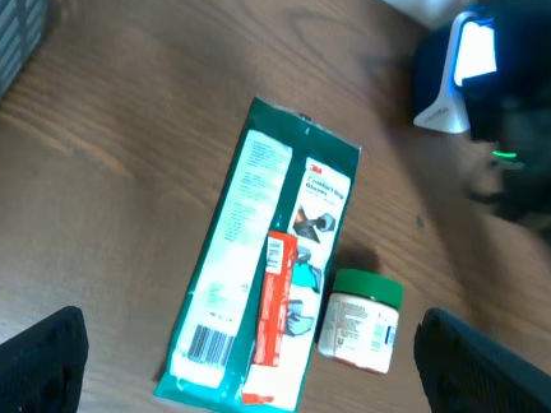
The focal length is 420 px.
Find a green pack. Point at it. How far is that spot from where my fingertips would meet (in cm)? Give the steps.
Where the fingertips would meet: at (244, 330), depth ≈ 9.5 cm
Green pack: at (293, 165), depth ≈ 43.5 cm
Ahead = object depth - fingertip depth = 43.5 - 9.5 = 34.0 cm
Right of the fingertips ≈ 4.9 cm
Down from the fingertips ≈ -5.3 cm
Distance = sqrt(ahead^2 + right^2 + down^2) = sqrt(34.0^2 + 4.9^2 + (-5.3)^2) = 34.8 cm
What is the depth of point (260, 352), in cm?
37.5
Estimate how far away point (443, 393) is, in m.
0.08
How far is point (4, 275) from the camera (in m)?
0.33
